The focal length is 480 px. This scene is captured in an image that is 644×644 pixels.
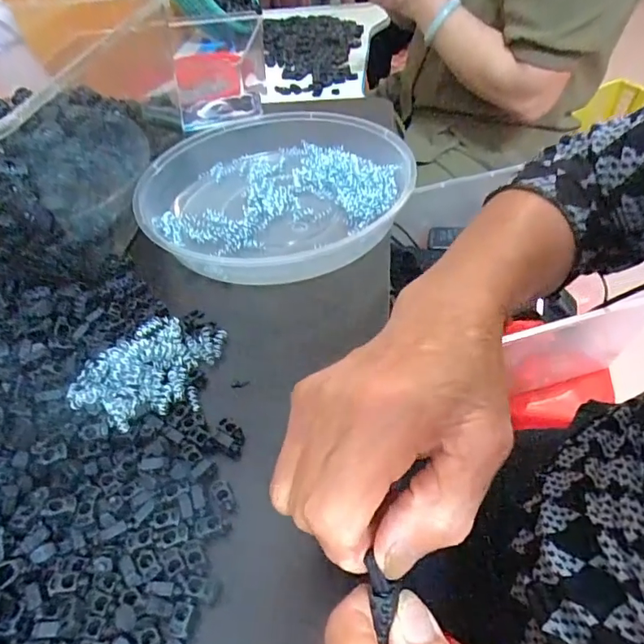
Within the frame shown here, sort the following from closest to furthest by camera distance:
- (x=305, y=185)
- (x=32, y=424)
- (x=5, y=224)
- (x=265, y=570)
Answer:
(x=265, y=570), (x=32, y=424), (x=5, y=224), (x=305, y=185)

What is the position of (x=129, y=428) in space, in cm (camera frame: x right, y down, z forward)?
(-10.8, 6.0, 27.3)

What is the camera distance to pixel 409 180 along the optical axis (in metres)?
0.386

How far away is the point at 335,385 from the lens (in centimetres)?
17.1

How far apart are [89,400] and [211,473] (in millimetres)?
87

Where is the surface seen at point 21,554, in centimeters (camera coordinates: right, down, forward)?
(-14.1, 10.9, 22.7)

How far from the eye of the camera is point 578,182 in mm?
282

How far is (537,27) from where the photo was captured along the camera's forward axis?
2.125ft

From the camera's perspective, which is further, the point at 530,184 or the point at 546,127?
the point at 546,127

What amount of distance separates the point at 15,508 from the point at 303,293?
0.217 m

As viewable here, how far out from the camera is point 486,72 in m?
0.749

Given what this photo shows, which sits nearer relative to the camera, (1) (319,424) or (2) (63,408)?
(1) (319,424)

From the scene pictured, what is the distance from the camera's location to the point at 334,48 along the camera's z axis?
994mm

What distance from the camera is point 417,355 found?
176mm

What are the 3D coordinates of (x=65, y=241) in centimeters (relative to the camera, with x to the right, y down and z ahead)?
(-17.8, -5.6, 33.6)

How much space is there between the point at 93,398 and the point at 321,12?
4.005 ft

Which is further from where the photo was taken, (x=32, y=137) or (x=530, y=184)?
(x=32, y=137)

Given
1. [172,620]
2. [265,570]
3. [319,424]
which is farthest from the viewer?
[265,570]

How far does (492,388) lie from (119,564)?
0.191 m

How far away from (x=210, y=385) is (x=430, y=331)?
0.171m

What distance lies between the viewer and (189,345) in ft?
1.063

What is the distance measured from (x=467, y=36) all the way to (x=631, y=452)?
665 mm

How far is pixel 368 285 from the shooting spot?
362 mm
